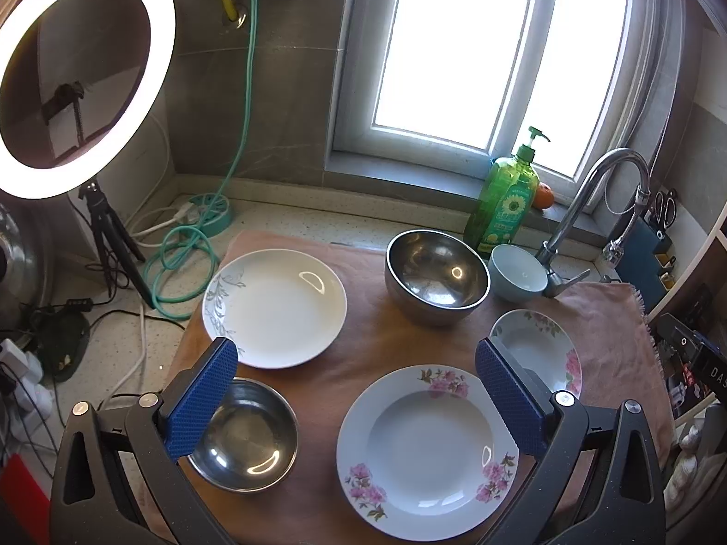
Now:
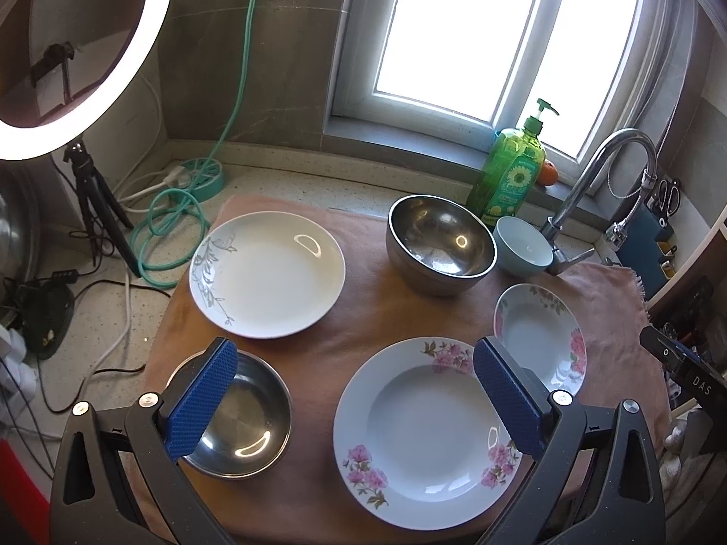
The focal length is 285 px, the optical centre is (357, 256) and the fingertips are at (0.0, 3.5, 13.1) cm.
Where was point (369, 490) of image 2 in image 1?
[369, 504]
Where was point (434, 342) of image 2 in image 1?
[430, 369]
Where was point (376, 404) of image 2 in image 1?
[376, 426]
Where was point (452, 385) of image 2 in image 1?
[448, 408]
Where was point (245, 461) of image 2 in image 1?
[255, 478]
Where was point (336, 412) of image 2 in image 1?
[339, 434]
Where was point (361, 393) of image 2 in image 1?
[362, 416]
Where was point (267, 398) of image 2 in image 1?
[276, 421]
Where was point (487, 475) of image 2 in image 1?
[481, 490]
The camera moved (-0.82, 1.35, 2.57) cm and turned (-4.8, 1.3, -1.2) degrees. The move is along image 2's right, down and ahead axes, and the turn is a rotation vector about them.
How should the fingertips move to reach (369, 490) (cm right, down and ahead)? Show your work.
Match in image 1: (369, 504)
Lens distortion: too large to triangulate
Estimated depth ≈ 18.0 cm
Right of the camera ≈ 1.1 cm
Down from the camera ≈ 19.8 cm
From the fingertips = (right, down, depth) - fingertips = (1.1, 19.8, 18.0) - (0.0, 3.5, 13.1) = (1.1, 16.3, 4.9) cm
Between the fingers? no
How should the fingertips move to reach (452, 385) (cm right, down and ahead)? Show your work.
Match in image 1: (448, 408)
Lens distortion: too large to triangulate
Estimated depth ≈ 26.5 cm
Right of the camera ≈ 10.0 cm
Down from the camera ≈ 13.6 cm
From the fingertips = (right, down, depth) - fingertips = (10.0, 13.6, 26.5) - (0.0, 3.5, 13.1) = (10.0, 10.1, 13.4) cm
Between the fingers? no
